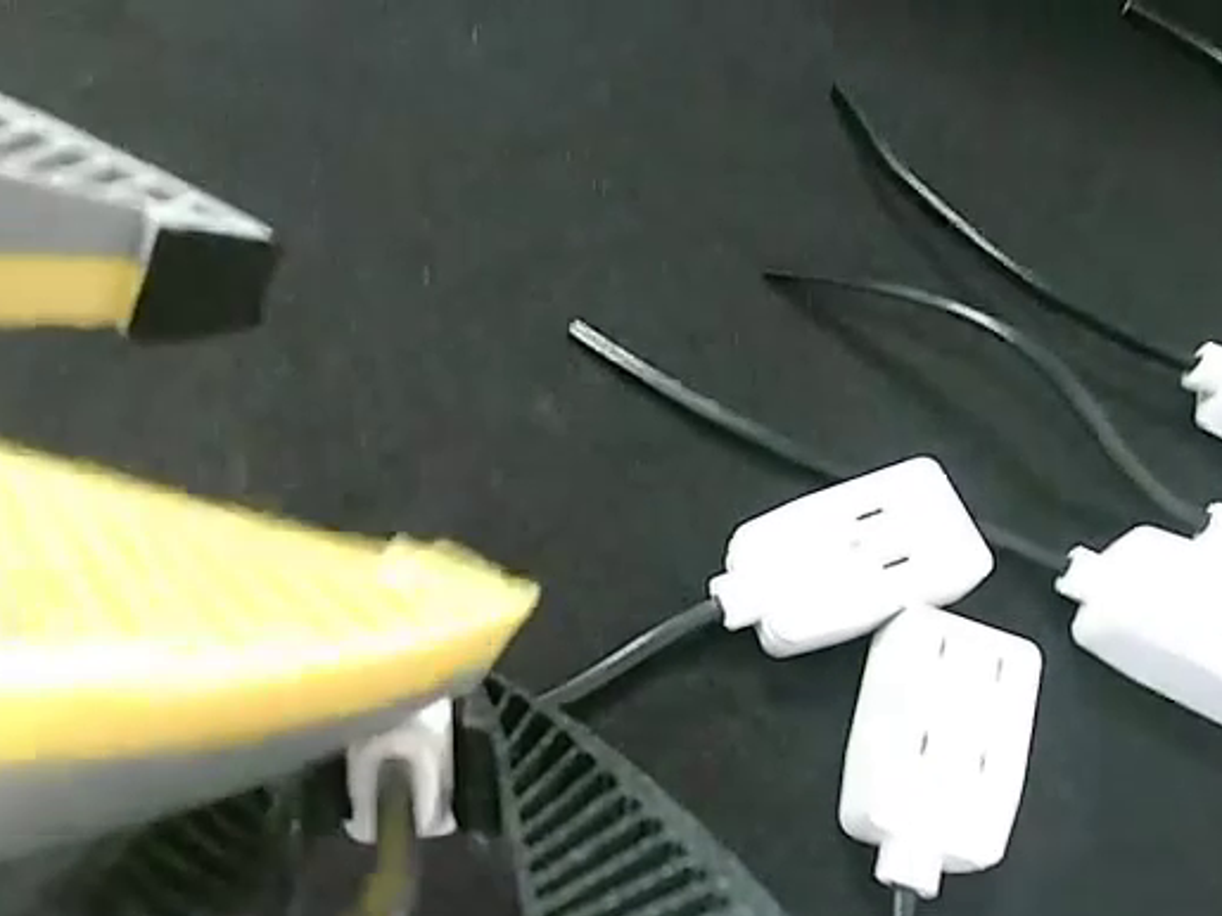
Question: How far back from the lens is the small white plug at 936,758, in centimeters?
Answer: Its depth is about 21.2 cm.

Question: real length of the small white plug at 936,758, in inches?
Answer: Approximately 2.2 in.

